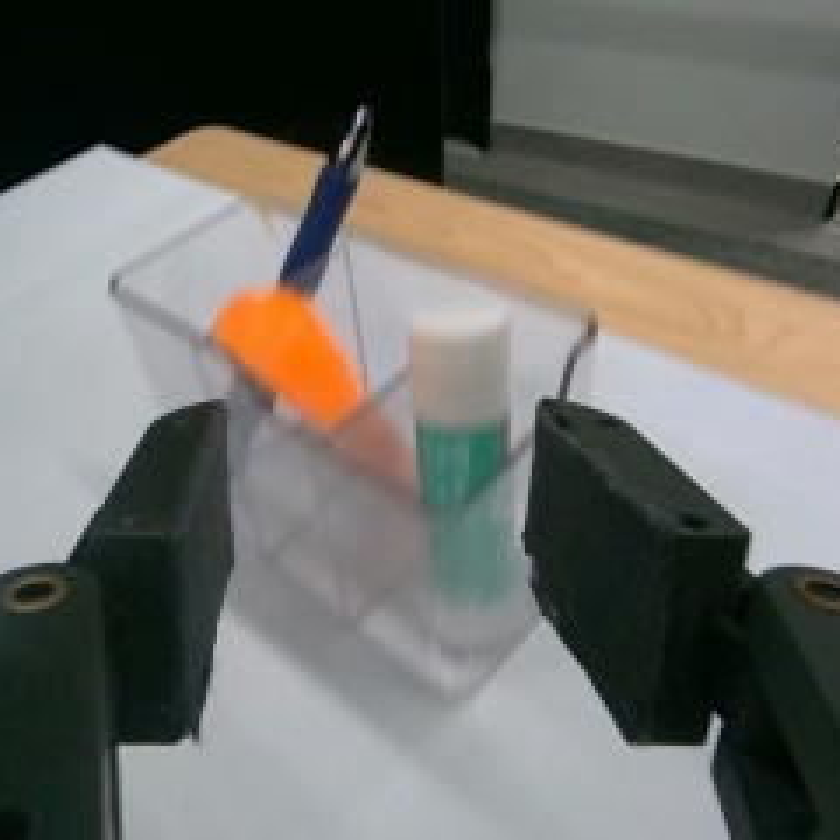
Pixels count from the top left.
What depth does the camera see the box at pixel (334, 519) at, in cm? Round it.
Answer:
20 cm
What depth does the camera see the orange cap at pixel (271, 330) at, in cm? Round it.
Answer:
19 cm
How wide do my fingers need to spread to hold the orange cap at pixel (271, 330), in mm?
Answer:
22 mm
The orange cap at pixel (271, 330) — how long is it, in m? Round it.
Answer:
0.04 m
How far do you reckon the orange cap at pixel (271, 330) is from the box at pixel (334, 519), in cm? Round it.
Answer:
5 cm
